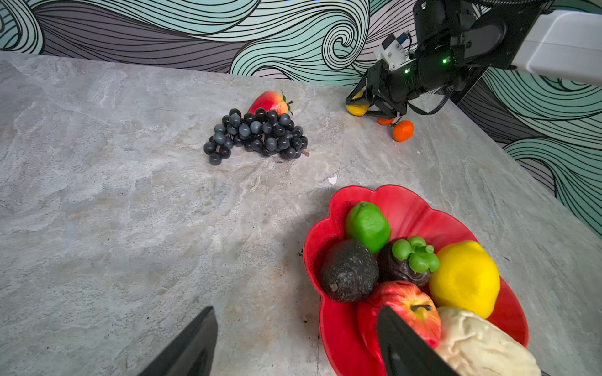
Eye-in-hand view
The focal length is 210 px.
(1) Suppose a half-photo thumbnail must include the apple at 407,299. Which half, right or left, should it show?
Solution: right
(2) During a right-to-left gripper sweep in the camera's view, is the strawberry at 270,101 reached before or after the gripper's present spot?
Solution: after
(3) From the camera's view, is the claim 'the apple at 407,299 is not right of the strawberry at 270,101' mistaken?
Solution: yes
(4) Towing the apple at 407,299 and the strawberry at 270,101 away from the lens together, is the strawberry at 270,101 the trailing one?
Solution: no
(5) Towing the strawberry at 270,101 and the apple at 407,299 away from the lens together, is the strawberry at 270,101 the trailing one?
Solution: no
